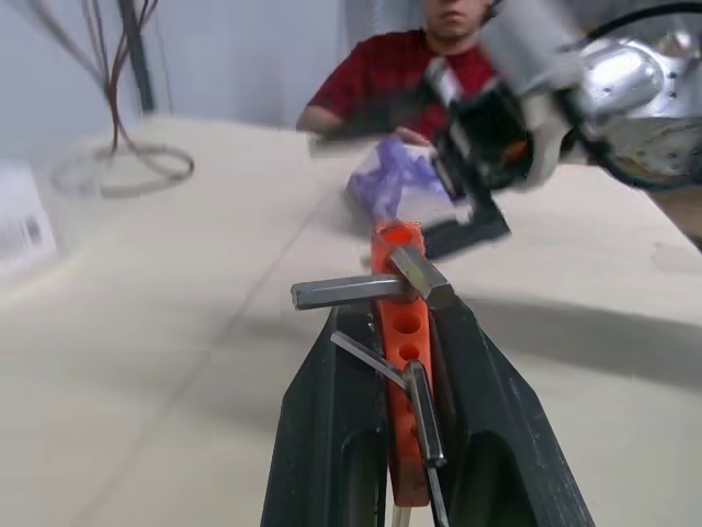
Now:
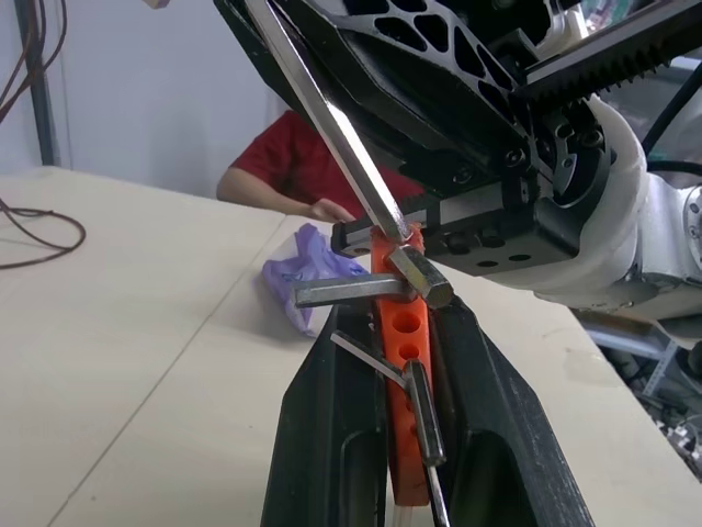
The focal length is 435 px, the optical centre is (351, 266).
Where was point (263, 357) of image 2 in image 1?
[356, 251]
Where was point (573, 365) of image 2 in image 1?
[662, 258]
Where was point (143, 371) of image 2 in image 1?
[257, 262]
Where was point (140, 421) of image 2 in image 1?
[260, 295]
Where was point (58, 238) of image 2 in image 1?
[172, 169]
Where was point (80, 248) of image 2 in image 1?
[191, 178]
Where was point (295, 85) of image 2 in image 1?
moved
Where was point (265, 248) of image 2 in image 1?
[349, 168]
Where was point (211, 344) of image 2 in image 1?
[309, 242]
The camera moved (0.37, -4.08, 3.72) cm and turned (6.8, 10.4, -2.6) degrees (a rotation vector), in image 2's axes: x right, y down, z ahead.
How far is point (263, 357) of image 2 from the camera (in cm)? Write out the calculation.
Match in image 1: (356, 251)
Lens distortion: small
With the camera's turn undone = (356, 251) rotated by (-6.8, -10.4, 2.6) degrees = (276, 301)
Disparity in y = 301 - 357 = -56 px
Pixels from centre = 301 - 266 = 35 px
Depth = (focal length * move down - pixels from centre * move ahead) / disparity = (435 * (-4.08) - 35 * 3.72) / (-56) = (-1774.8 - 130.2) / (-56) = -1905 / (-56) = 34.0 cm
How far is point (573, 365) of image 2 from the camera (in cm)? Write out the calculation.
Match in image 1: (662, 258)
Lens distortion: small
With the camera's turn undone = (662, 258) rotated by (-6.8, -10.4, 2.6) degrees = (556, 319)
Disparity in y = 319 - 365 = -46 px
Pixels from centre = 319 - 266 = 53 px
Depth = (focal length * move down - pixels from centre * move ahead) / disparity = (435 * (-4.08) - 53 * 3.72) / (-46) = (-1774.8 - 197.16) / (-46) = -1971.96 / (-46) = 42.9 cm
